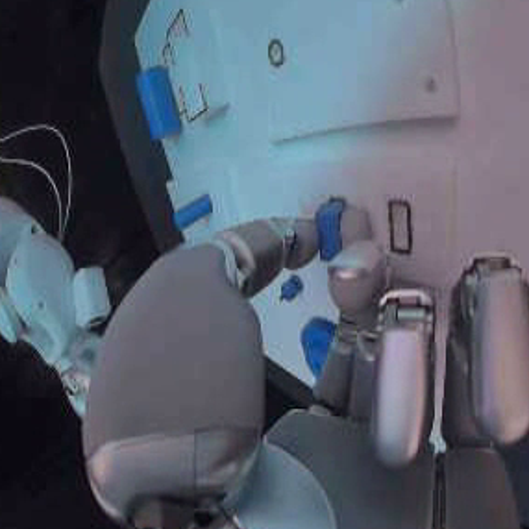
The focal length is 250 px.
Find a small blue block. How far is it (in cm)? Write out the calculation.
Position in the image: (154, 84)
Opposite edges: (150, 69), (167, 136)
Span in pixels = √((167 - 150)² + (136 - 69)²) = 69 px
True span ≈ 5.6 cm
Distance from the camera = focal length × true span / span in pixels = 250 × 5.6 / 69 = 20.3 cm
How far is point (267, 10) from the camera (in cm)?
10.8
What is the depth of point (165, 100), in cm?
19.8
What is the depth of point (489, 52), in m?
0.065
